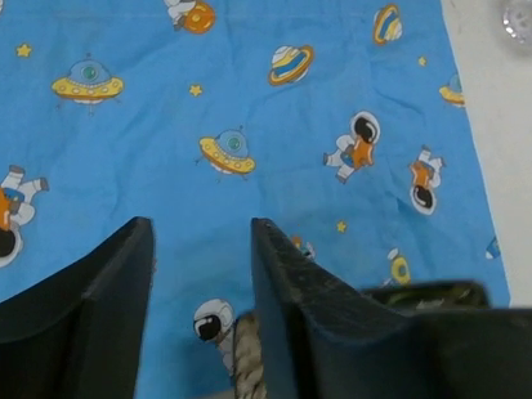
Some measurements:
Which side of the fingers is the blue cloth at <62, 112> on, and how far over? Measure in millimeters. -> Left 120 millimeters
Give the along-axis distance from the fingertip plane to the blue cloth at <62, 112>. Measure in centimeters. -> 21.3 centimeters
